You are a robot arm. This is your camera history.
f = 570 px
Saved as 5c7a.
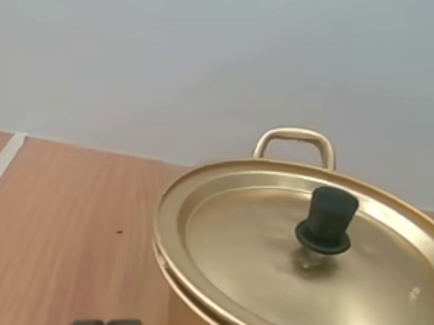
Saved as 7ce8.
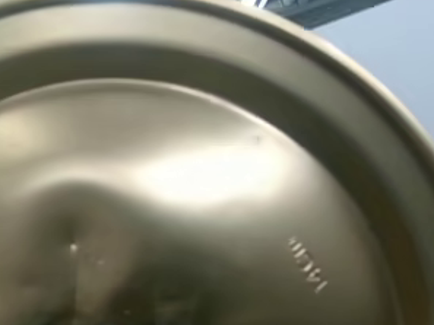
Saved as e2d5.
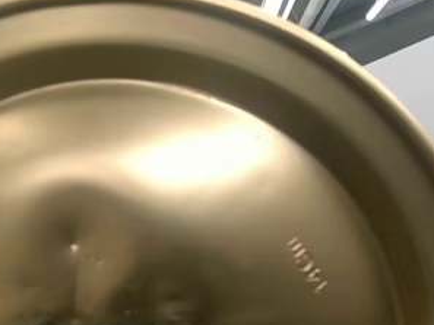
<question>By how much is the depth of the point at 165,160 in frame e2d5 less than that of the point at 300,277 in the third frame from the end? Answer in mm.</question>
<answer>126mm</answer>
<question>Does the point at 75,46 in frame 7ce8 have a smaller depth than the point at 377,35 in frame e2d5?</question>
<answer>yes</answer>
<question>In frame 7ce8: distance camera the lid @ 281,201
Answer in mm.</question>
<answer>139mm</answer>
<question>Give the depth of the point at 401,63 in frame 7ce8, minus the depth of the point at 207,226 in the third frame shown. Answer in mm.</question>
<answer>362mm</answer>
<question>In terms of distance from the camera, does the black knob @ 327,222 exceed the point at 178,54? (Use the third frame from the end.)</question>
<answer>no</answer>
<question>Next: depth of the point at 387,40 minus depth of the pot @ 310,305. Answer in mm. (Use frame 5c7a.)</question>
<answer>200mm</answer>
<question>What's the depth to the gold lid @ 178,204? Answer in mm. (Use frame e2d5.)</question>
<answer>135mm</answer>
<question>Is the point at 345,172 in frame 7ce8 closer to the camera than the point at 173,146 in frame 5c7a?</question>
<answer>yes</answer>
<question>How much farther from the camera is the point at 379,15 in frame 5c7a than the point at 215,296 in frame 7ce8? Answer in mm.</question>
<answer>302mm</answer>
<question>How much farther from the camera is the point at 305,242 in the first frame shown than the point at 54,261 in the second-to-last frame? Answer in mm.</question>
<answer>144mm</answer>
